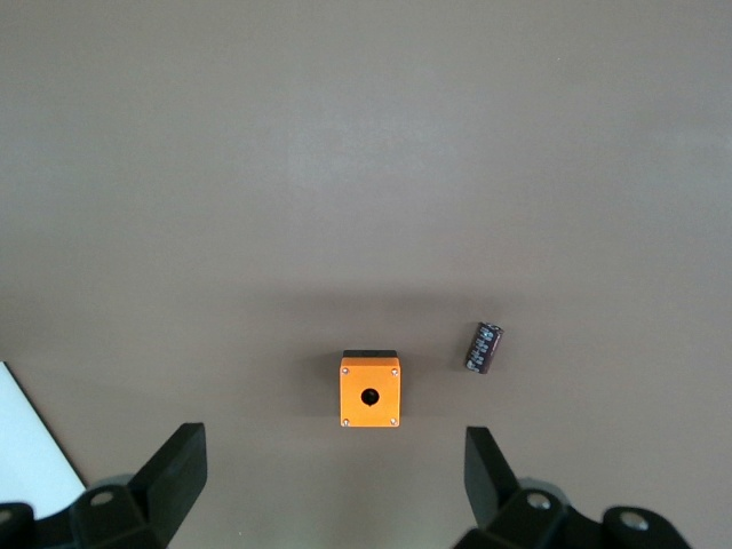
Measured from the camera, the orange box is 53.3cm away.
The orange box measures 7.2cm across.
